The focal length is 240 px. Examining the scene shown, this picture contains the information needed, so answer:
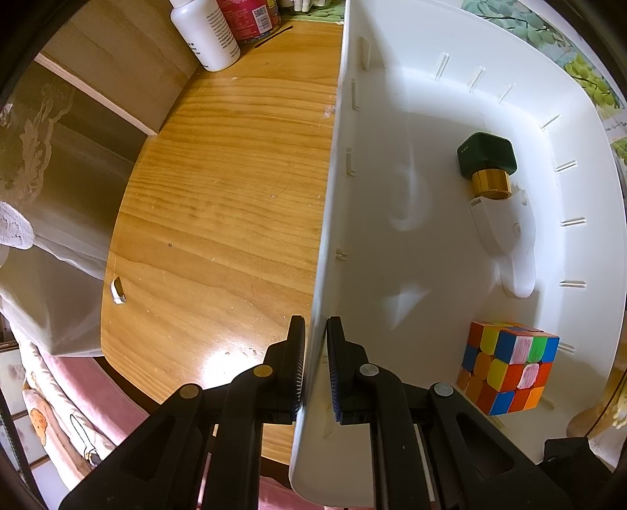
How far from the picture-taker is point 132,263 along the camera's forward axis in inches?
8.74

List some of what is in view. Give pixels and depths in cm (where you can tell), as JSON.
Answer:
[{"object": "white bottle", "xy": [204, 31]}, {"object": "white bin", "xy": [329, 219]}, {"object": "colour cube", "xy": [505, 369], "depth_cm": 11.4}, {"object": "gold cap", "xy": [491, 184], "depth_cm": 15.0}]

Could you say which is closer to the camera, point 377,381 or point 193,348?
point 377,381

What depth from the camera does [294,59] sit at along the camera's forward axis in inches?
8.16

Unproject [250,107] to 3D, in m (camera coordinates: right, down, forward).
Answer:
(-0.067, -0.163, 0.210)

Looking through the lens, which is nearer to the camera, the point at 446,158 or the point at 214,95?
the point at 446,158

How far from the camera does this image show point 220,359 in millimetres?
207

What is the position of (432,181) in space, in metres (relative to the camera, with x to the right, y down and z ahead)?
(0.105, -0.072, 0.186)

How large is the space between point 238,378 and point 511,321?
0.24m

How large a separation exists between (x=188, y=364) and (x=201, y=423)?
0.18 meters

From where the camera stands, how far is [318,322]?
11.3 centimetres

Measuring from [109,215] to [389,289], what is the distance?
0.35m

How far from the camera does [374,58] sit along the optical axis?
0.19 meters

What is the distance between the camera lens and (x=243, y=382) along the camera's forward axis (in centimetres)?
7.4

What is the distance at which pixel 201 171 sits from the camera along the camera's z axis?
214 millimetres

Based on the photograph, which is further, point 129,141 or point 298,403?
point 129,141

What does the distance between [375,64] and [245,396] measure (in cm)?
30.3

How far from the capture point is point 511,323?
0.544 feet
